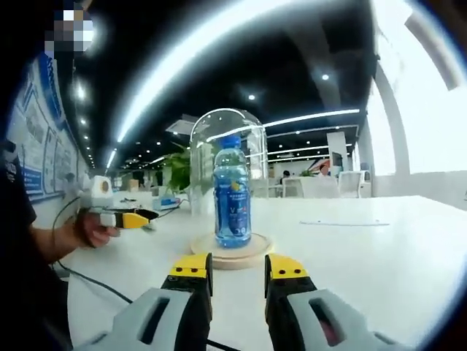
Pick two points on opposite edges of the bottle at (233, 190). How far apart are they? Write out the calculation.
Actual size ≈ 6.1 cm
Opposite edges: (214, 192), (249, 190)
Apparent size = sqrt((249 - 214)^2 + (192 - 190)^2) = 35 px
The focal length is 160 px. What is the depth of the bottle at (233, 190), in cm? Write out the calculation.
Distance = focal length * actual size / apparent size = 160 * 6.1 / 35 = 27.9 cm
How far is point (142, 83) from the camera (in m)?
2.098
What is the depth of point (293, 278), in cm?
6.7
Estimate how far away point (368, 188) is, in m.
2.036
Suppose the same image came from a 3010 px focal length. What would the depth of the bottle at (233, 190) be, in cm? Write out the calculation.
Distance = focal length * actual size / apparent size = 3010 * 6.1 / 35 = 524.6 cm
